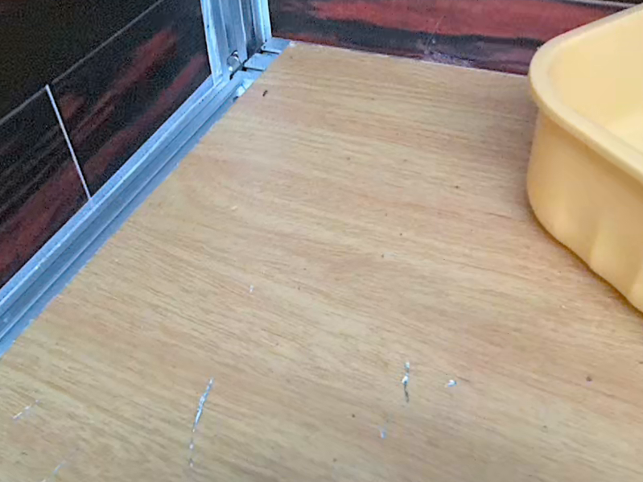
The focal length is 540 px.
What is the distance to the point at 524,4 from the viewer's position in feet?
1.275

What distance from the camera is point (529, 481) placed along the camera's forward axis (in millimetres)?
196

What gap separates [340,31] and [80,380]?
0.331 meters

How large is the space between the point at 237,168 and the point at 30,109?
129 mm

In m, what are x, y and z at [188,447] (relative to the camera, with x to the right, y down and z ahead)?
(-0.053, 0.078, 0.209)

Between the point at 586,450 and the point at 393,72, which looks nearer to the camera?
the point at 586,450

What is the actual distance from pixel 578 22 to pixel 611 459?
285 mm

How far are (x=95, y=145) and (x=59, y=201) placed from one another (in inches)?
1.84

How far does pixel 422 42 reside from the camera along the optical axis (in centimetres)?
43.1

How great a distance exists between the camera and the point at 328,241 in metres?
0.291

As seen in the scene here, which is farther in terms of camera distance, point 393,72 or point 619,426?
point 393,72

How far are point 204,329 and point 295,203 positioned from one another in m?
0.096

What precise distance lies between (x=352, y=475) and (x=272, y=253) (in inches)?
4.80

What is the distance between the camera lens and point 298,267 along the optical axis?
27.8 centimetres

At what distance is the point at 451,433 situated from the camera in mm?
210

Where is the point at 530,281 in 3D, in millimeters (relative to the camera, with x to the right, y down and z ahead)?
(99, 19, 264)

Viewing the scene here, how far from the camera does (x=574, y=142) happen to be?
9.23 inches

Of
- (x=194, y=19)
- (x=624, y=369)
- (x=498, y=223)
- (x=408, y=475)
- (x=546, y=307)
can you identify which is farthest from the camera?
(x=194, y=19)

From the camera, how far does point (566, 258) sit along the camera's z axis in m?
0.272

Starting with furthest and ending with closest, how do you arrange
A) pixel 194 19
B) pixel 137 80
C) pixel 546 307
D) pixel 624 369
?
pixel 194 19, pixel 137 80, pixel 546 307, pixel 624 369

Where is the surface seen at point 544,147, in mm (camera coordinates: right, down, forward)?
(101, -39, 258)

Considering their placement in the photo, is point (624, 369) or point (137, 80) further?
point (137, 80)

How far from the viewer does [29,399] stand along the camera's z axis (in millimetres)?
229
